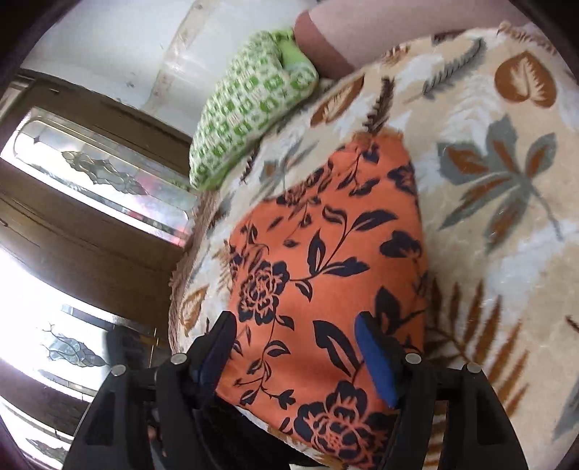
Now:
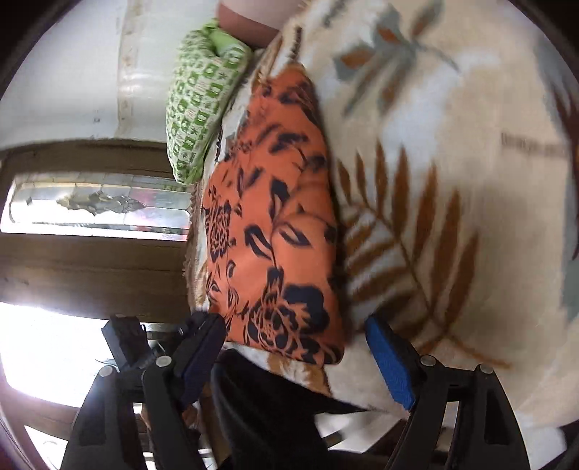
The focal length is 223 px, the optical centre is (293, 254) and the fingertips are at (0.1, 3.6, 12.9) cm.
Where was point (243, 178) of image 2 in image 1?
[325, 256]
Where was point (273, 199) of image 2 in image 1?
[379, 315]
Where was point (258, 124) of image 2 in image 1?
[352, 192]
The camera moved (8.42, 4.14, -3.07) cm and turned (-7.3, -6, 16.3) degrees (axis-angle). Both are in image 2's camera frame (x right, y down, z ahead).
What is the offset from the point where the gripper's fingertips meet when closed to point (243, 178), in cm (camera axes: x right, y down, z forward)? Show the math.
Same point in image 1: (325, 256)
Lens distortion: small
With the camera's turn undone = (325, 256) rotated by (7.3, 6, -16.3) degrees = (345, 215)
Disparity in x = 345 - 243 = 102 px
Pixels from centre = 345 - 293 = 52 px
Depth = (focal length * move right - pixels from centre * move ahead) / disparity = (223 * 8.42 - 52 * (-3.07)) / 102 = (1877.66 - (-159.64)) / 102 = 2037.3 / 102 = 20.0 cm
Right of the camera ≈ -4.7 cm
Down from the camera ≈ -7.3 cm
Offset = (right, down, depth) - fingertips = (-4.7, -7.3, 20.0) - (0.1, 3.6, 12.9) = (-4.8, -10.9, 7.1) cm
Would closing now pinch that exact spot? no
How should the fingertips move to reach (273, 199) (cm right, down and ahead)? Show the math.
Same point in image 1: (379, 315)
Lens distortion: small
With the camera's turn undone = (379, 315) rotated by (7.3, 6, -16.3) degrees = (415, 258)
Disparity in x = 415 - 273 = 142 px
Pixels from centre = 415 - 293 = 122 px
Depth = (focal length * move right - pixels from centre * move ahead) / disparity = (223 * 8.42 - 122 * (-3.07)) / 142 = (1877.66 - (-374.54)) / 142 = 2252.2 / 142 = 15.9 cm
Right of the camera = (x - centre x) * depth / focal length = (273 - 293) * 15.9 / 223 = -1.4 cm
Down from the camera = (y - centre y) * depth / focal length = (199 - 254) * 15.9 / 223 = -3.9 cm
Offset = (right, down, depth) - fingertips = (-1.4, -3.9, 15.9) - (0.1, 3.6, 12.9) = (-1.5, -7.5, 3.0) cm
Would closing now pinch that exact spot? no
